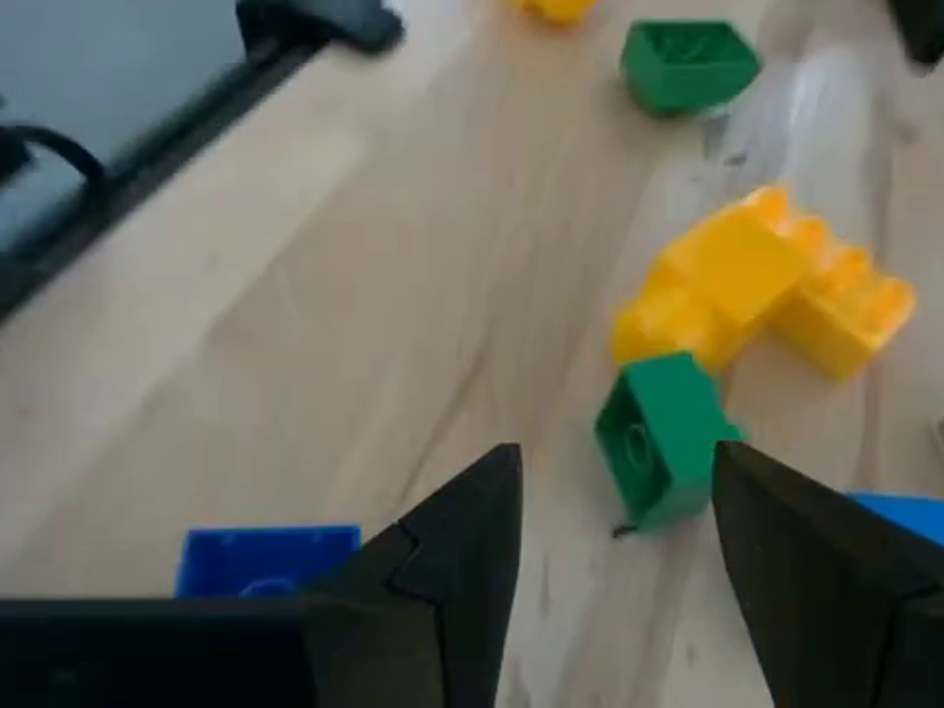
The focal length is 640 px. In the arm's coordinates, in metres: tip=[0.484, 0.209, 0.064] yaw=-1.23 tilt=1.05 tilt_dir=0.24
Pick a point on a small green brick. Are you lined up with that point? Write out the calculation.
Small green brick: pixel (659, 443)
Going straight down, the gripper lands at: (562, 575)
Offset right in the image ≈ 0.017 m
Offset up in the image ≈ 0.020 m
Image right, in the arm's axes = (cos(yaw), sin(yaw)) = (cos(-1.23), sin(-1.23)) = (0.334, -0.942)
Image up, in the arm's axes = (-sin(yaw), cos(yaw)) = (0.942, 0.334)
Move = offset right × image right + offset up × image up = 0.017 × (0.334, -0.942) + 0.020 × (0.942, 0.334) = (0.025, -0.009) m
Target = tip + move = (0.484, 0.209) + (0.025, -0.009) = (0.509, 0.200) m
Distance to move = √(0.025² + (-0.009)²) = 0.027 m
Lined up (within 0.02 m)? 0.027 ≥ 0.02, so no
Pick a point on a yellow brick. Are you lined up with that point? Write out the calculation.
Yellow brick: pixel (764, 286)
Going straight down, the gripper lands at: (562, 575)
Offset right in the image ≈ 0.050 m
Offset up in the image ≈ 0.070 m
Image right, in the arm's axes = (cos(yaw), sin(yaw)) = (cos(-1.23), sin(-1.23)) = (0.334, -0.942)
Image up, in the arm's axes = (-sin(yaw), cos(yaw)) = (0.942, 0.334)
Move = offset right × image right + offset up × image up = 0.050 × (0.334, -0.942) + 0.070 × (0.942, 0.334) = (0.083, -0.024) m
Target = tip + move = (0.484, 0.209) + (0.083, -0.024) = (0.567, 0.185) m
Distance to move = √(0.083² + (-0.024)²) = 0.086 m
Lined up (within 0.02 m)? 0.086 ≥ 0.02, so no
